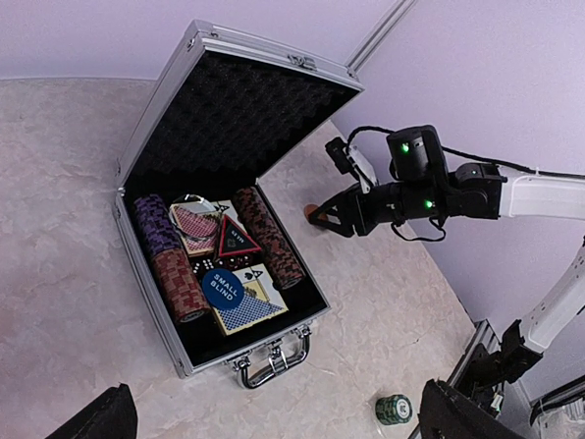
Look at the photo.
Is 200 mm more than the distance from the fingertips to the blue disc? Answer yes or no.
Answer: no
